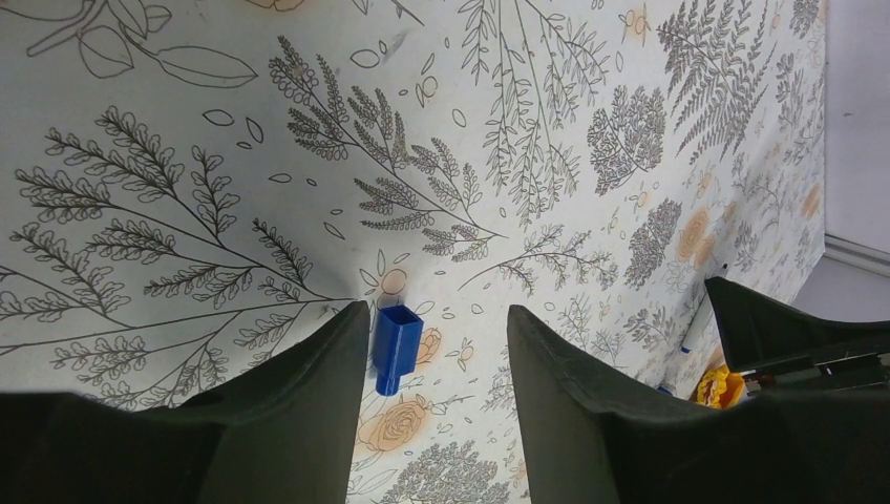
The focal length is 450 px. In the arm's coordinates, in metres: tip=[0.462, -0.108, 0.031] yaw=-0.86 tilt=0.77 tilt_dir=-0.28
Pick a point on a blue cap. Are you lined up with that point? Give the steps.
Blue cap: at (400, 324)
Spot straight below the gripper: (400, 284)
Gap right in the image ≈ -0.009 m
Gap up in the image ≈ -0.007 m
Image right, in the arm's axes = (cos(yaw), sin(yaw)) = (cos(-0.86), sin(-0.86)) = (0.652, -0.758)
Image up, in the arm's axes = (-sin(yaw), cos(yaw)) = (0.758, 0.652)
Move = gap right × image right + gap up × image up = -0.009 × (0.652, -0.758) + (-0.007) × (0.758, 0.652) = (-0.011, 0.002) m
Goal = tip + move = (0.462, -0.108) + (-0.011, 0.002) = (0.451, -0.106) m
Distance to move = √((-0.011)² + 0.002²) = 0.011 m
Lined up (within 0.02 m)? 0.011 < 0.02, so yes
